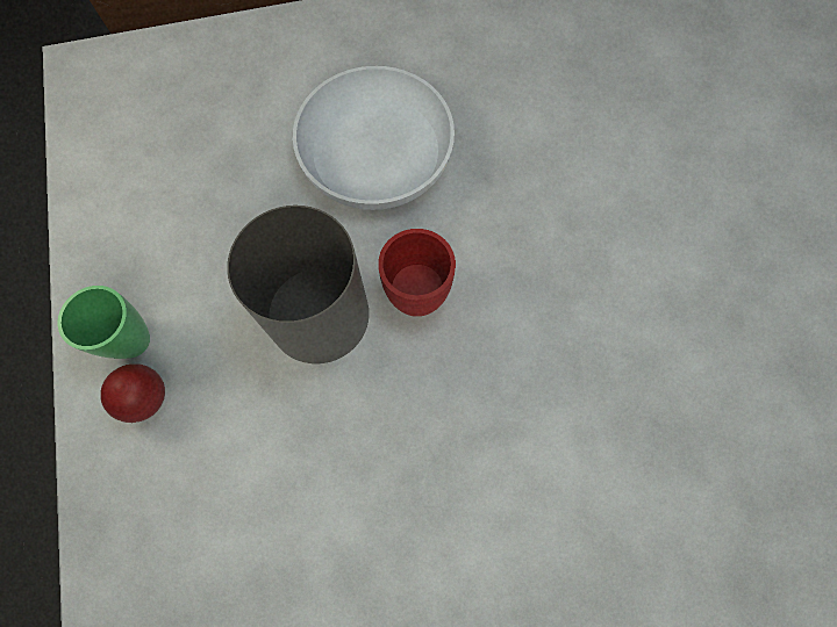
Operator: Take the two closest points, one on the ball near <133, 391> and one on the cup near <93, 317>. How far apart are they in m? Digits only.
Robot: 0.008
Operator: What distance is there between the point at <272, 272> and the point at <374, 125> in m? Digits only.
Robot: 0.172
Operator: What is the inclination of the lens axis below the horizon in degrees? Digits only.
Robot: 72
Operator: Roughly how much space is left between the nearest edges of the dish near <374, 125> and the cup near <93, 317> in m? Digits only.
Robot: 0.166
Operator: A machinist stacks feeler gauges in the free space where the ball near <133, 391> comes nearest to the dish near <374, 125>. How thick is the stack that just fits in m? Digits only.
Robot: 0.189
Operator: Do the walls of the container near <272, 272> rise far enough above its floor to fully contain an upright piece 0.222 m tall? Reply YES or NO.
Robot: NO.
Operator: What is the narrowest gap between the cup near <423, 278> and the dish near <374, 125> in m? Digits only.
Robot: 0.041
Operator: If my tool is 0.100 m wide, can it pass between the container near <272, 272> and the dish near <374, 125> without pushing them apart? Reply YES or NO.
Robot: NO.
